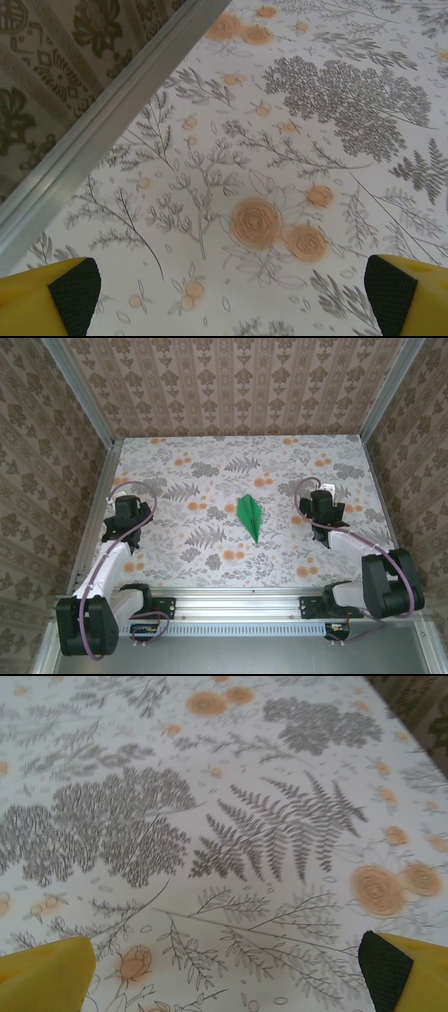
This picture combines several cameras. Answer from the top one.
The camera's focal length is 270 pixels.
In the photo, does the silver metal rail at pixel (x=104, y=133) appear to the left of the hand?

yes

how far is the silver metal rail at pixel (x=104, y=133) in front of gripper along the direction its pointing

around 17.5 cm

